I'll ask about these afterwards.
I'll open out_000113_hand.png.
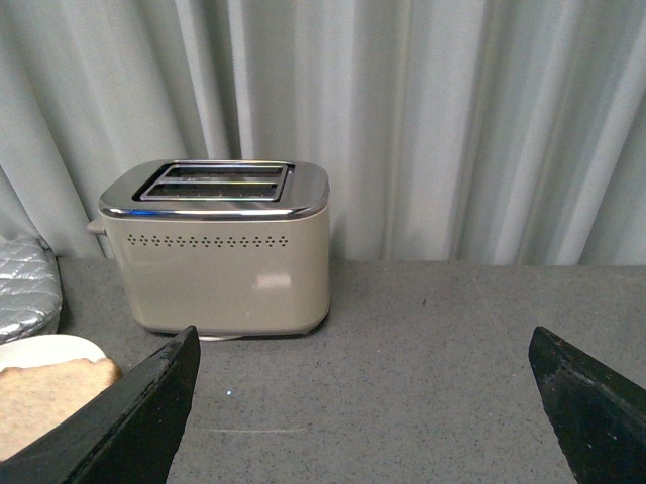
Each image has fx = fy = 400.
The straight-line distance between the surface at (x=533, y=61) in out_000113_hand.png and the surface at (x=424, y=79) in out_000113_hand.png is one hundred forty millimetres.
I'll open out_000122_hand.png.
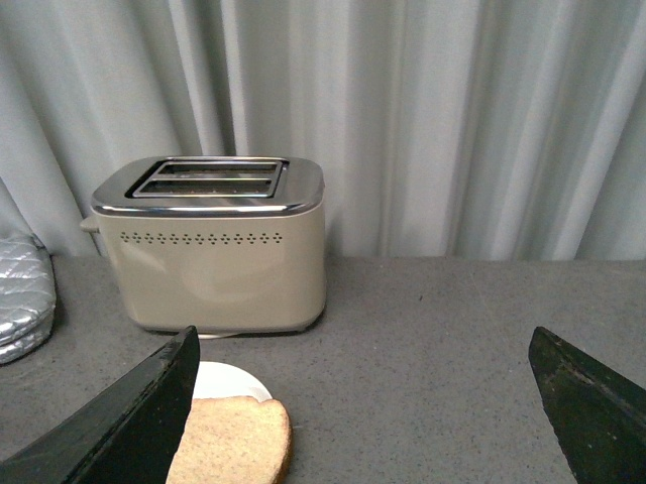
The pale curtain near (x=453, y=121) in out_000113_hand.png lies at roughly five hundred forty-three millimetres from the camera.
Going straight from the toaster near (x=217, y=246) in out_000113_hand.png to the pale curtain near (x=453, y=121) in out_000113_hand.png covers three hundred fifty-five millimetres.
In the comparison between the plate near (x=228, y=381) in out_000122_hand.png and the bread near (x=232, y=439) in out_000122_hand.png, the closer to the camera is the bread.
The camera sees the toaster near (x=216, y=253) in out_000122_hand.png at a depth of four hundred twenty-six millimetres.
